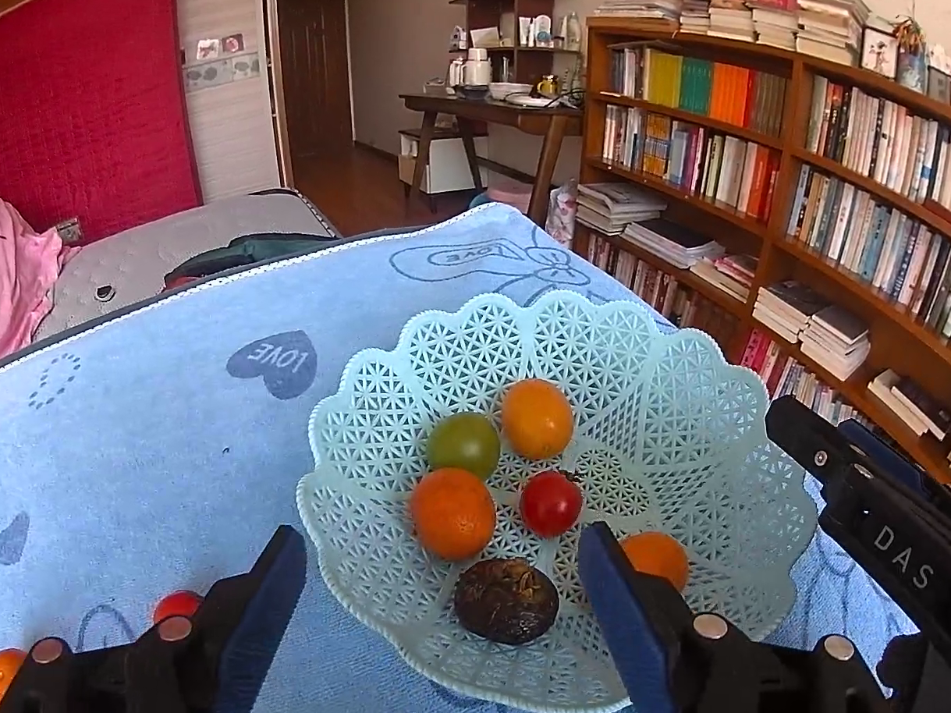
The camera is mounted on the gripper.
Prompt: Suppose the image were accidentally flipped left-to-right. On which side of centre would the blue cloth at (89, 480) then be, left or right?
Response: Right

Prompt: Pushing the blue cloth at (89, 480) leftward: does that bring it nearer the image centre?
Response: No

